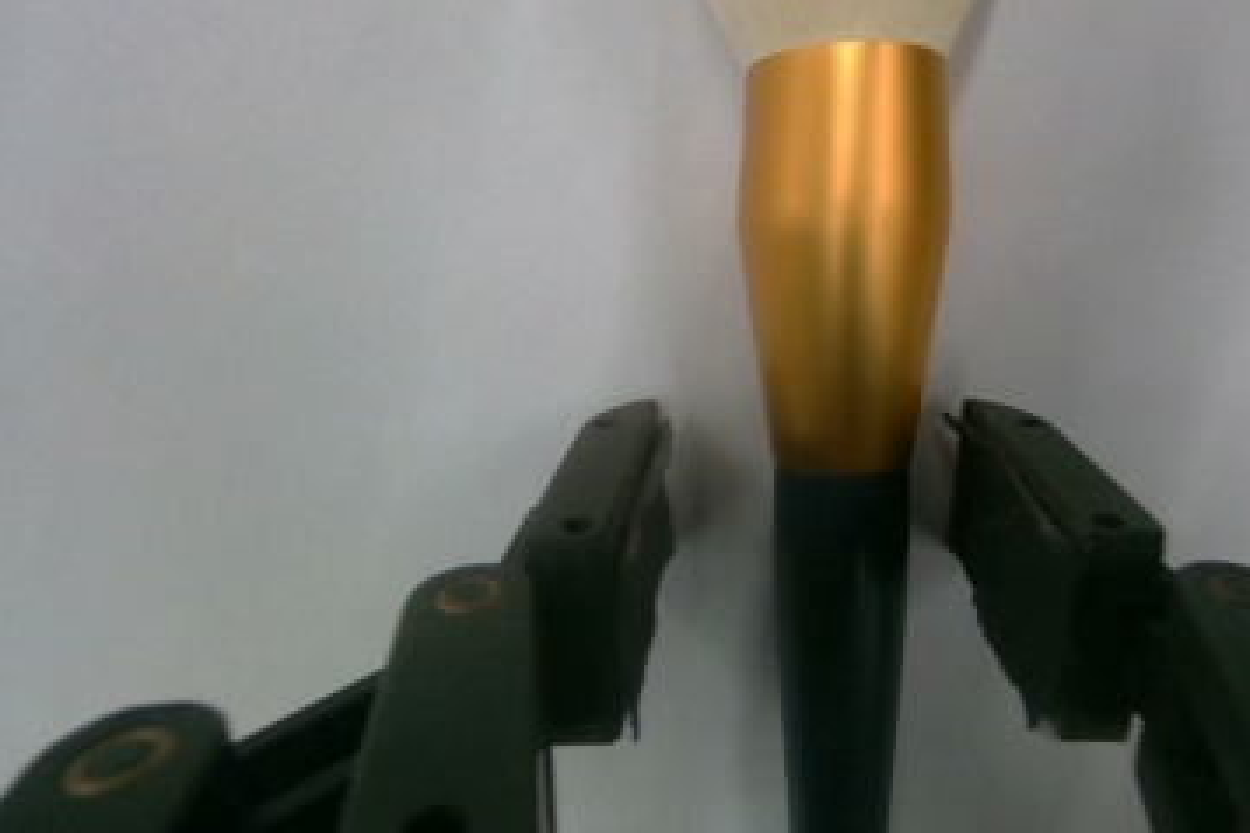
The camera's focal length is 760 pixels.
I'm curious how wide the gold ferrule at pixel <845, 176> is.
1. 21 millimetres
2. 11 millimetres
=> 1.
